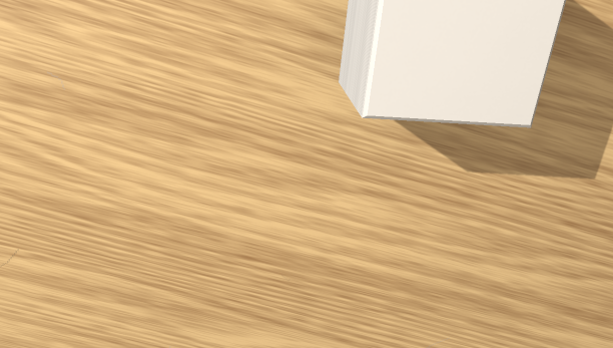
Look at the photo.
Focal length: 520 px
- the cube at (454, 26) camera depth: 5in.
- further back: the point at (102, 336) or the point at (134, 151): The point at (102, 336).
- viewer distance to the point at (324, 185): 7in.
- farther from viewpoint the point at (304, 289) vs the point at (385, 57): The point at (304, 289).
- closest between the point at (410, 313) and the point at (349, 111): The point at (349, 111).
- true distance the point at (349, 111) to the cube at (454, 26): 2in.
